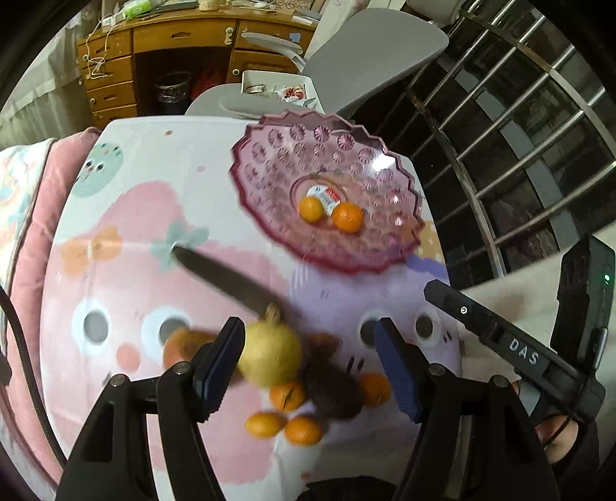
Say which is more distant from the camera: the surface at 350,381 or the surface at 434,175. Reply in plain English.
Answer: It's the surface at 434,175.
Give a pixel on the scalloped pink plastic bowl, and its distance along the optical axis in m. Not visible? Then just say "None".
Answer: 270,162, 0.315 meters
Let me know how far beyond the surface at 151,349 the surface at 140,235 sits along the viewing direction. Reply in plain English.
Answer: I'd say 0.038 meters.
